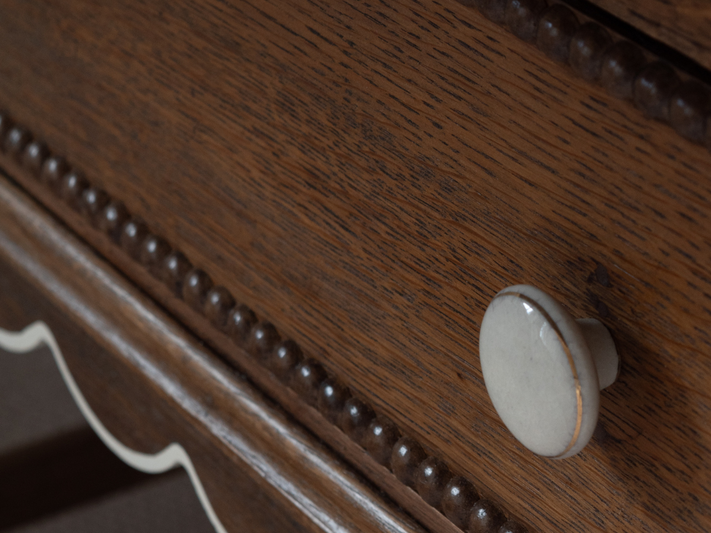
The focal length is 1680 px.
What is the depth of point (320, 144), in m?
0.37
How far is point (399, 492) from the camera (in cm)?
40.8
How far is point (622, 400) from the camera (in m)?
0.34
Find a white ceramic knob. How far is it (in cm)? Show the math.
Location: (544, 369)
Edges: (512, 286), (574, 454)
Apparent size = √((574 − 512)² + (454 − 286)²) = 179 px
Actual size ≈ 3.4 cm
Distance from the camera = focal length × actual size ÷ apparent size = 1680 × 3.4 ÷ 179 = 31.9 cm
